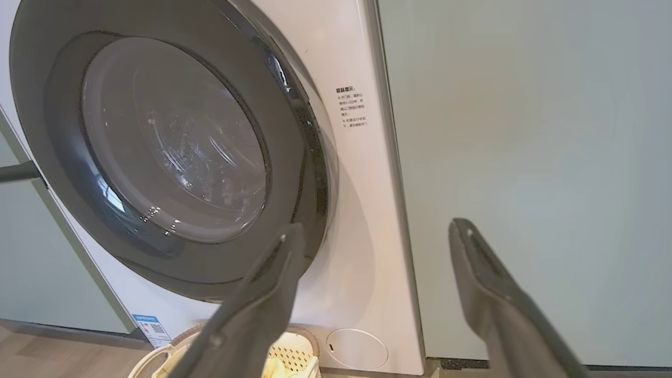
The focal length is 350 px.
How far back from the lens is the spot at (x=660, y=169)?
33.6 cm
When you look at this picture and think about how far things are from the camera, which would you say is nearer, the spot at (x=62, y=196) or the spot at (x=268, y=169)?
the spot at (x=268, y=169)
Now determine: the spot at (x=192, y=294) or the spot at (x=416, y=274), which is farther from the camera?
the spot at (x=192, y=294)
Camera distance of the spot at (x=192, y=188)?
55.9 cm
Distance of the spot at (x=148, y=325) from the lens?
76.8 cm
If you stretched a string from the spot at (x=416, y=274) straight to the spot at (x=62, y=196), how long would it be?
55.9 cm
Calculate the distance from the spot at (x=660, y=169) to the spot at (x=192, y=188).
61.0 cm
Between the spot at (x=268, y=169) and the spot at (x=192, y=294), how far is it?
28.2 cm
